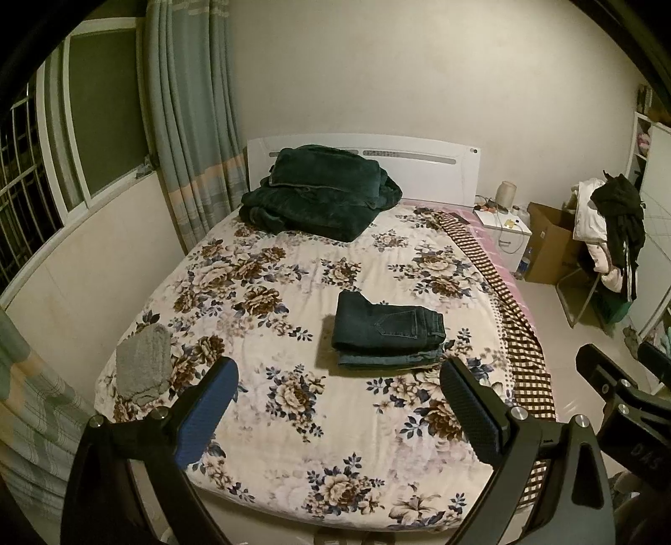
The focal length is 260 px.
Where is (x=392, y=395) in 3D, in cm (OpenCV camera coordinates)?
(16.1, 33.3, 71.9)

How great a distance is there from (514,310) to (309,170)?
137.2 centimetres

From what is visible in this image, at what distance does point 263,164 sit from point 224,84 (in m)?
0.79

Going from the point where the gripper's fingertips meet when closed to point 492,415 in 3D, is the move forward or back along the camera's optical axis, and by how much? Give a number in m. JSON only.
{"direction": "back", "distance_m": 0.053}

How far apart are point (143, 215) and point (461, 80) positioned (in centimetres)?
228.5

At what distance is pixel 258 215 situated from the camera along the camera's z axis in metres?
1.41

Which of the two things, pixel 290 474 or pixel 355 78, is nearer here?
pixel 290 474

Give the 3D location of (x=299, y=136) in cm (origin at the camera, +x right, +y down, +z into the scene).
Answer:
(-30.5, -114.6, 173.5)

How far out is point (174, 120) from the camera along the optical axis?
1.04 meters

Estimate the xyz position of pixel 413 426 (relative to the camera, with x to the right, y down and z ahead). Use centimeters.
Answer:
(21.5, 40.7, 64.0)

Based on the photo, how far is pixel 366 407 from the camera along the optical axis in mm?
698

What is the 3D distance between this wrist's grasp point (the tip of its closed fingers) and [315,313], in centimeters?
85.7

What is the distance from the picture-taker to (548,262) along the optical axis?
1.66 meters

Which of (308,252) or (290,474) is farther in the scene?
(308,252)

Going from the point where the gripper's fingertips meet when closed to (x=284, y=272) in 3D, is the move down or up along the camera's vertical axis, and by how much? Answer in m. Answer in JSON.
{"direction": "up", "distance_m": 0.095}

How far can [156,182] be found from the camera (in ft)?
3.86

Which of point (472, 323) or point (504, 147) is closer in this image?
point (472, 323)

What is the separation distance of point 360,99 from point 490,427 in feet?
6.60

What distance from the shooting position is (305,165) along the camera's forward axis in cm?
150.0

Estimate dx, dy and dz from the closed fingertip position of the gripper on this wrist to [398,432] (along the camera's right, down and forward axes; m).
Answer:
(0.170, 0.383, 0.503)

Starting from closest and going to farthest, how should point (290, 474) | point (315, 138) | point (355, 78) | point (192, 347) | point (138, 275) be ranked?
point (290, 474), point (192, 347), point (138, 275), point (355, 78), point (315, 138)

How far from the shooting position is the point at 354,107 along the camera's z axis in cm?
156.3

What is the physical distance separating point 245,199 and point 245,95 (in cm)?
102.2

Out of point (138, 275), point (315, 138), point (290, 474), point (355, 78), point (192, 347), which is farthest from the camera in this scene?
point (315, 138)

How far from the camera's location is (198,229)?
1527 mm

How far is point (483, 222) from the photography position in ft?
5.40

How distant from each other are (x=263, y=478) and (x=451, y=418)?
0.57 m
